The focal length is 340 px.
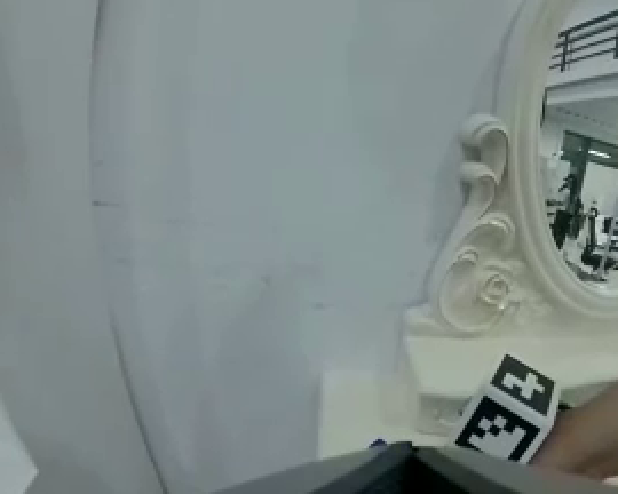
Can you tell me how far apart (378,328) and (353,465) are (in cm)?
46.9

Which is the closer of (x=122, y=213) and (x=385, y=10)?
(x=385, y=10)

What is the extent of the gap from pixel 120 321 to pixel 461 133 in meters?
0.62

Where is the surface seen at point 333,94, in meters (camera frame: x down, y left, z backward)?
(-0.209, -0.026, -0.462)

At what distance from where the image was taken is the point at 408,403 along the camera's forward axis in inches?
17.71

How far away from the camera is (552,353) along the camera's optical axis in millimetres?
450

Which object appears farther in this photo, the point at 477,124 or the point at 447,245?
the point at 447,245

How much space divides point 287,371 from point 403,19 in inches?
22.53

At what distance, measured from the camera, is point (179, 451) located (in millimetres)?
657

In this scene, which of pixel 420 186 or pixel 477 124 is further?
pixel 420 186

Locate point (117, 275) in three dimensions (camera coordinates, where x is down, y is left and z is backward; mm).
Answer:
(42, 315, -561)

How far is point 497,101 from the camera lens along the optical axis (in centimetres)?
41.8

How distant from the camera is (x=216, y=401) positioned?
2.002 ft

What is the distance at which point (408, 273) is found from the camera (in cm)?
51.3

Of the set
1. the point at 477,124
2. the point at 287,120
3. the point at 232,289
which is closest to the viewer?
the point at 477,124

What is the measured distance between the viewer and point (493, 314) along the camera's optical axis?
472 mm

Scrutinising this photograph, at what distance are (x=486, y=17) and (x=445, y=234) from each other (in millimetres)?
329

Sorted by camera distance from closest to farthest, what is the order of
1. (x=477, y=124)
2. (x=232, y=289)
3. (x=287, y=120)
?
(x=477, y=124)
(x=287, y=120)
(x=232, y=289)

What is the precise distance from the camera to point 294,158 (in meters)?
0.49

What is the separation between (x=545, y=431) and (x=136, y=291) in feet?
1.94

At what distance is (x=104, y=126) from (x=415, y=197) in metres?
0.47

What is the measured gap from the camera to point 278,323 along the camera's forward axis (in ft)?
1.82

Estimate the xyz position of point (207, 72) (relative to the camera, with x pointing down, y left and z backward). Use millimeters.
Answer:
(-240, 148, -469)
